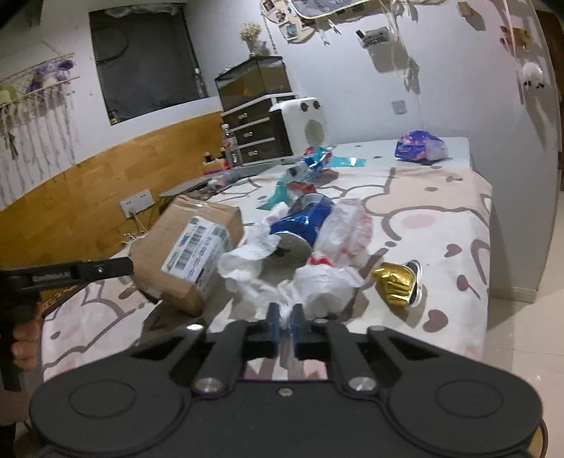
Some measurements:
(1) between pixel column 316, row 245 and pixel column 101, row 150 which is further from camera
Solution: pixel column 101, row 150
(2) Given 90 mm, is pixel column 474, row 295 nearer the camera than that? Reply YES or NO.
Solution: NO
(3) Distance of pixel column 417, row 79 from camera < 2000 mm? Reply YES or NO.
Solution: YES
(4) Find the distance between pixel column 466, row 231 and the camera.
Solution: 260 mm
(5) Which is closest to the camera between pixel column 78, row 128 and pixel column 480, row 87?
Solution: pixel column 480, row 87
